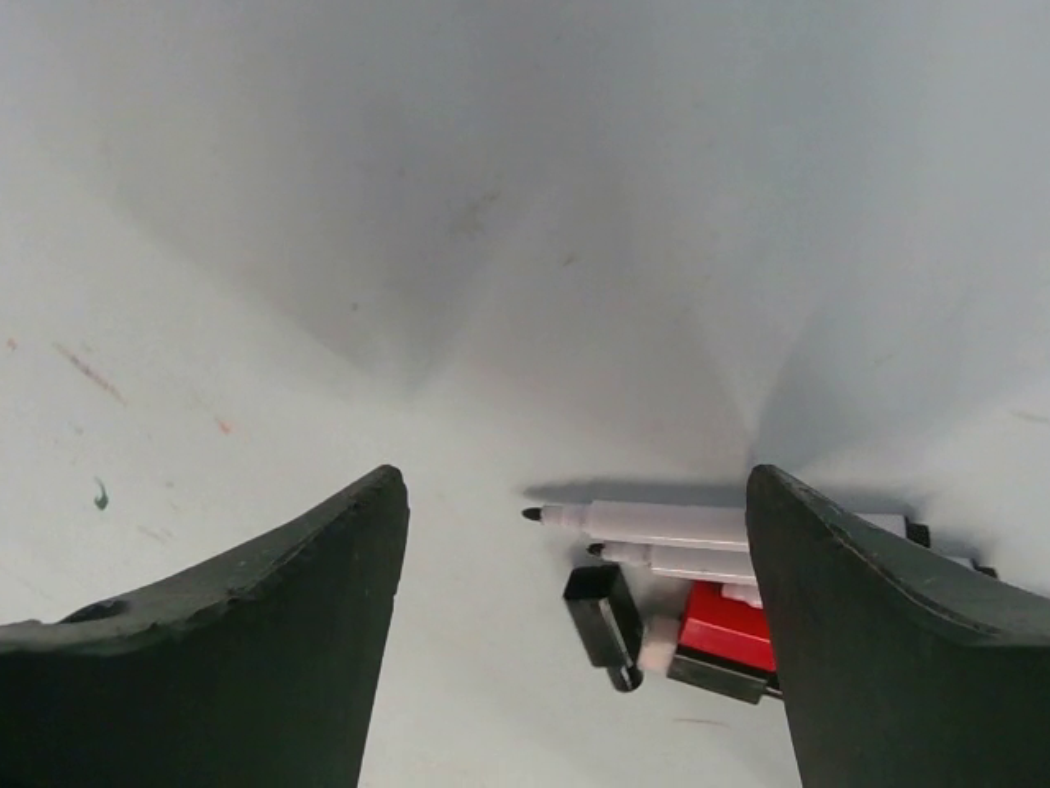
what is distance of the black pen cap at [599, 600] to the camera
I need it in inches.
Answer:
7 inches.
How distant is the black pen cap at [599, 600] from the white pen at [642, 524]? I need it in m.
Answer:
0.02 metres.
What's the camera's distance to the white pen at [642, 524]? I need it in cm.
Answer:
16 centimetres.
